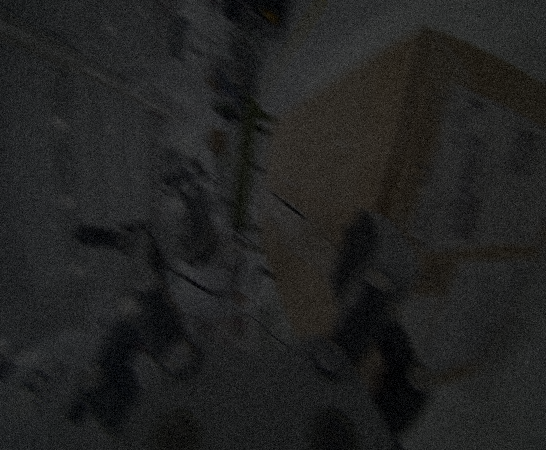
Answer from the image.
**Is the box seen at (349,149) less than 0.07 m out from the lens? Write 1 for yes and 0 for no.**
0

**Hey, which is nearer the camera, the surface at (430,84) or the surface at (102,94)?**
surface at (430,84)

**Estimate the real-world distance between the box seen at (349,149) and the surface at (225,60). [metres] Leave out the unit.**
5.98

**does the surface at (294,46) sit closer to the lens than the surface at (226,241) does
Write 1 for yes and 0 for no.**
0

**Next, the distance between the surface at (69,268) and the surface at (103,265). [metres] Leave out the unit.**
0.86

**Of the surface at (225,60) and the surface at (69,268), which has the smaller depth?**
surface at (69,268)

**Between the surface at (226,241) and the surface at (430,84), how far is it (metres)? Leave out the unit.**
0.32

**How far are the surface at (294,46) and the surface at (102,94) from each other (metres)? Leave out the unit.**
4.29

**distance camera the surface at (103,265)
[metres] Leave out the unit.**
4.87

